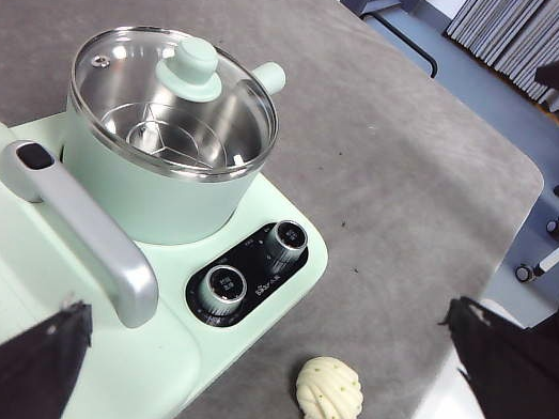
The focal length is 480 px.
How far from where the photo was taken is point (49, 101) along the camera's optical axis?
1.647 feet

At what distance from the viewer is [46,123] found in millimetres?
411

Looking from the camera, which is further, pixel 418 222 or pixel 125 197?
pixel 418 222

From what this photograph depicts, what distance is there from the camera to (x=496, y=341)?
0.100 meters

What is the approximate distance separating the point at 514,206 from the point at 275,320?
52.9 centimetres

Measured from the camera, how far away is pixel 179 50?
337 mm

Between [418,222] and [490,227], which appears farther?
[490,227]

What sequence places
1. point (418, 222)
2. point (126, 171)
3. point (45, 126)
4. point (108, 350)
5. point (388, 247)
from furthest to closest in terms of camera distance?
point (418, 222)
point (388, 247)
point (45, 126)
point (126, 171)
point (108, 350)

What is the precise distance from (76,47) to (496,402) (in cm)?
59.5

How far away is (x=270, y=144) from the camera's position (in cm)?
37.4

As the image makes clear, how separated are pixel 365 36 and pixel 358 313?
621 millimetres

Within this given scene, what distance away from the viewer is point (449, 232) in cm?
64.8

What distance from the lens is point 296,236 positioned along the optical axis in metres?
0.426

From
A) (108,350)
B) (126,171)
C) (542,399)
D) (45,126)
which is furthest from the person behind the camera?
(45,126)

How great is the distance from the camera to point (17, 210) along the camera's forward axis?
314 millimetres

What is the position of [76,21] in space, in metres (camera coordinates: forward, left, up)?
(0.601, 0.254, 0.235)

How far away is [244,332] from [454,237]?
0.384 metres

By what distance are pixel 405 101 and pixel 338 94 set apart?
0.148 metres

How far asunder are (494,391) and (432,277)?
0.496 metres

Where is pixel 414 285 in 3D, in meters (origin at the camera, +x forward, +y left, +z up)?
(0.557, -0.153, -0.087)

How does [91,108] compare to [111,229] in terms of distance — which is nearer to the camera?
[111,229]

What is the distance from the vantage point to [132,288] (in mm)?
279

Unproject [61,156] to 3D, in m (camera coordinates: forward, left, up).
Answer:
(0.397, 0.179, 0.044)
